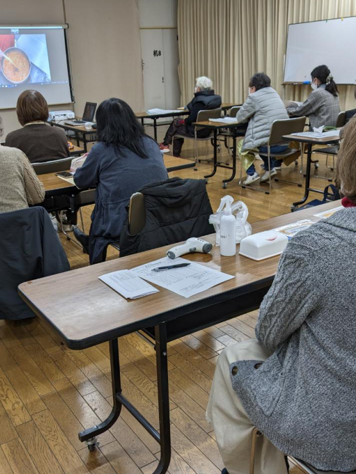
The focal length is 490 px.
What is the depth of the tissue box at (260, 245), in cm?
173.5
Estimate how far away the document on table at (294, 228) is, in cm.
199.2
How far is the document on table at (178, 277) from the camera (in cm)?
157.0
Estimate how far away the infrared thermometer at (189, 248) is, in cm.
176.8
